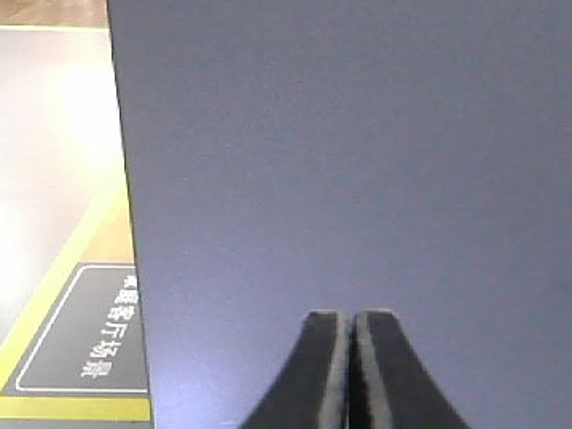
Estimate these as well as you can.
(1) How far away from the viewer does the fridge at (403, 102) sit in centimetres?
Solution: 52.7
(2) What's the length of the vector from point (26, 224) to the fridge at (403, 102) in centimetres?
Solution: 172.1
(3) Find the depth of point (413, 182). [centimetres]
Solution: 55.5
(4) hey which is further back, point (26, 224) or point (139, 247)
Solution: point (26, 224)
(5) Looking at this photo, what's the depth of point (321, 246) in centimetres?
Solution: 58.3
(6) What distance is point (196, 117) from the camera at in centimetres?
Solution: 54.0
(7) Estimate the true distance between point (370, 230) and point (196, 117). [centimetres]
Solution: 14.9
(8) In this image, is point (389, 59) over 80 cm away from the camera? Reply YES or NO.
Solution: NO.
